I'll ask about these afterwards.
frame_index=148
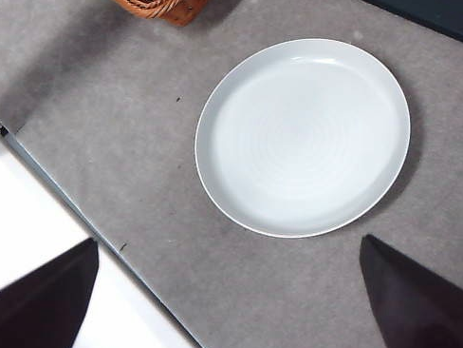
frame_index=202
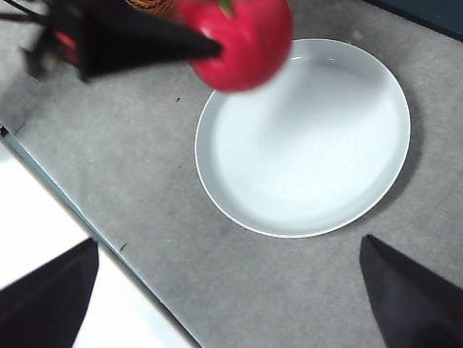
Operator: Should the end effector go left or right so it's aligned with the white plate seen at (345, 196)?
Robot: right
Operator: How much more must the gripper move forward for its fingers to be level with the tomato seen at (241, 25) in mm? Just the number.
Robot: 136
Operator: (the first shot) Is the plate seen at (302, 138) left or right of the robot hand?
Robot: right
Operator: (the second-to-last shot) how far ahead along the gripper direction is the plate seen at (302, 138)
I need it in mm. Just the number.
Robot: 252
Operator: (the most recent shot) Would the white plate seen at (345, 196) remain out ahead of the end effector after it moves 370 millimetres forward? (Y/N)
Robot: N
